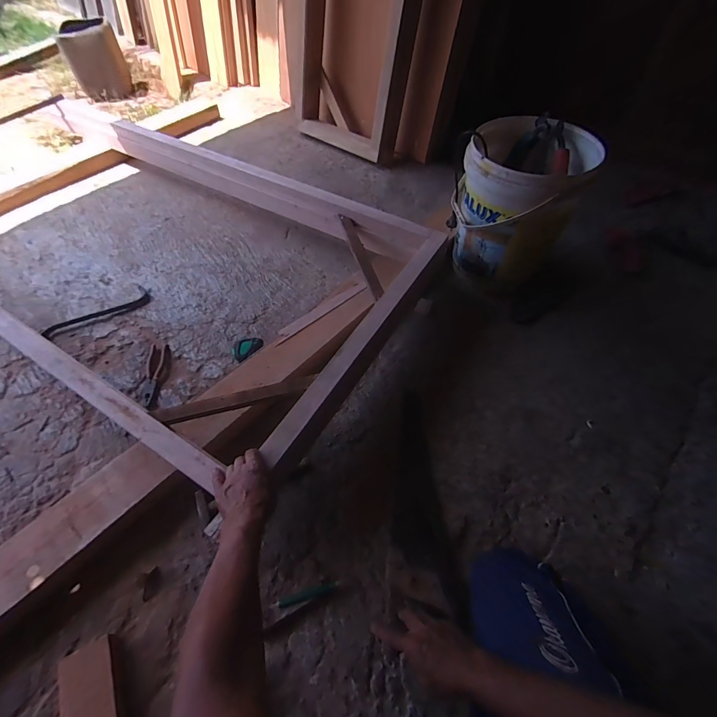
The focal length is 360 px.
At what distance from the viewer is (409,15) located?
47.64 inches

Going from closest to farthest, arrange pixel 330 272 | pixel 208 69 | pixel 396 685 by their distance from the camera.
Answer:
pixel 396 685
pixel 330 272
pixel 208 69

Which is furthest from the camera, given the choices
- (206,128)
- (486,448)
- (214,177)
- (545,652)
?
(206,128)

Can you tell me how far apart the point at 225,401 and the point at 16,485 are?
0.516m

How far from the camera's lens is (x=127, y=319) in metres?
1.060

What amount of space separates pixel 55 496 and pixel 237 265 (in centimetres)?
75.9

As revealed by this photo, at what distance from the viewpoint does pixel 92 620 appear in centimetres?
66.2

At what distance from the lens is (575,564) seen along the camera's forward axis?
2.253 ft

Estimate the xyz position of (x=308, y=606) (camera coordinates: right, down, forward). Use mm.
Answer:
(-91, 453, 665)

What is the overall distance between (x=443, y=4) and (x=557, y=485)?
1.454 meters

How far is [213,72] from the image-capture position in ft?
6.710

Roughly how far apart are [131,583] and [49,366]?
1.547ft

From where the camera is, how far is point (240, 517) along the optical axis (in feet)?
1.666

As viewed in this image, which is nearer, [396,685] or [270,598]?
[396,685]

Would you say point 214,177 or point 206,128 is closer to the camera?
point 214,177

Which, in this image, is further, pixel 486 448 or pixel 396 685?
pixel 486 448

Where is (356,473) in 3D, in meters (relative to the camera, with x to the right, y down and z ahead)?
(-0.004, 0.255, 0.807)

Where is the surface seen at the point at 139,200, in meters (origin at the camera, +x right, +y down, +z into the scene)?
(-0.832, -0.599, 1.383)

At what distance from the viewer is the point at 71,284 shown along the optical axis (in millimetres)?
1137

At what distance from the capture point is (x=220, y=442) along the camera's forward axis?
30.32 inches

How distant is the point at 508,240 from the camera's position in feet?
3.077

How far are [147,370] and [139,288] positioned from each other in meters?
0.320

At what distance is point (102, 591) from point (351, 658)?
0.481 metres
